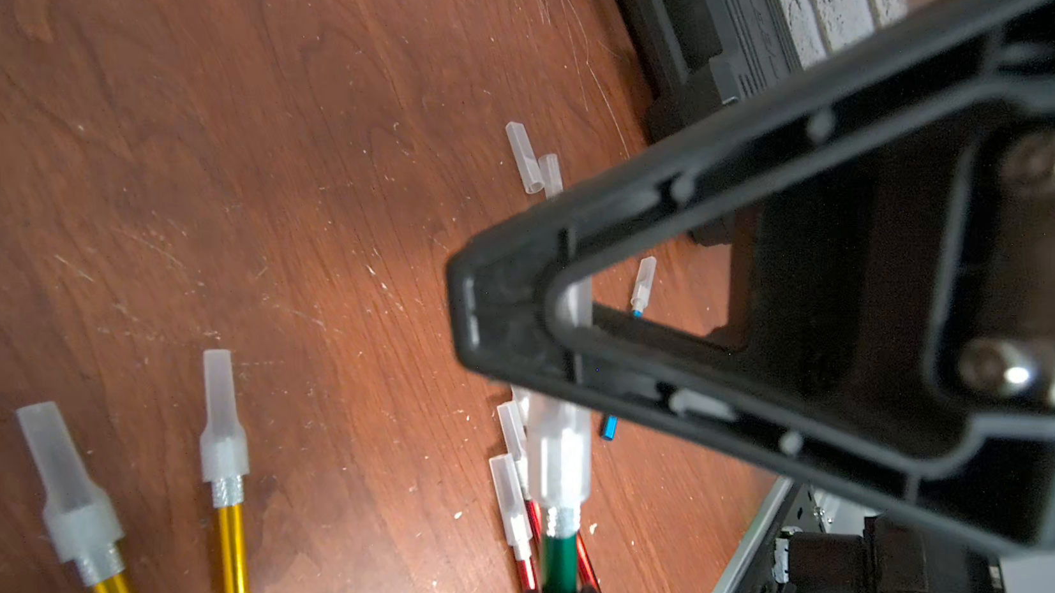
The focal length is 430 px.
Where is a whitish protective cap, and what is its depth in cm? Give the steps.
Location: (224, 444)
Edge pixels: (213, 350), (229, 505)
Size in pixels = √((229 - 213)² + (505 - 350)²) = 156 px
Real size ≈ 4.8 cm
Distance from the camera = focal length × real size / size in pixels = 430 × 4.8 / 156 = 13.2 cm
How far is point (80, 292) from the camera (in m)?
0.13
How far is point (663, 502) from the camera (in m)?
0.30
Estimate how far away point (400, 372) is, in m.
0.19
